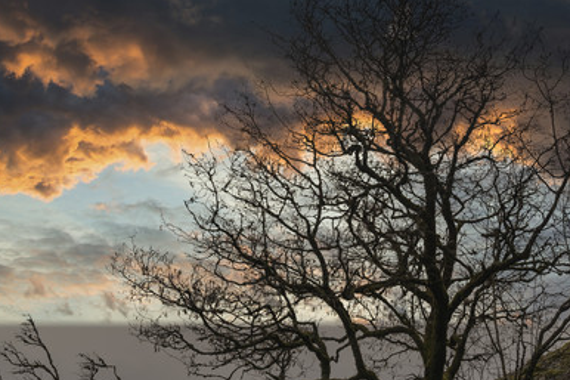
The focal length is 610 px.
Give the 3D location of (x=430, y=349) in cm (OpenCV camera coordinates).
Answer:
(284, 310, 1154)

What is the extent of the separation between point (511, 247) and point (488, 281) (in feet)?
2.57

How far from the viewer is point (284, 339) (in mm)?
11491

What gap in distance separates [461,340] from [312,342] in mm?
3296

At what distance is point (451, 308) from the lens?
35.9ft

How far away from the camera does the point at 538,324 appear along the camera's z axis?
11568mm

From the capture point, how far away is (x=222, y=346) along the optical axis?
11105 mm

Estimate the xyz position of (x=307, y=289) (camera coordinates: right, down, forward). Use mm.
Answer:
(422, 1746, 10652)

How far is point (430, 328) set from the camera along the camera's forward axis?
12009 mm

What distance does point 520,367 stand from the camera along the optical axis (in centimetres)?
1133

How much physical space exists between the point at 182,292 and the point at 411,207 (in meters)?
4.45

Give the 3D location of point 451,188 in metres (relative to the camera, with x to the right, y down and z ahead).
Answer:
(3.08, -0.03, 10.99)

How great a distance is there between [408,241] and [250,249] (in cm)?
284

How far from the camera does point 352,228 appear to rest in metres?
10.8

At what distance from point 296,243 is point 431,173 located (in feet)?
9.22

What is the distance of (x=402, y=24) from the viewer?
455 inches

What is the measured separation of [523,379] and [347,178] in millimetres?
5294

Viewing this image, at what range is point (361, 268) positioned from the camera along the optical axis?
1085cm
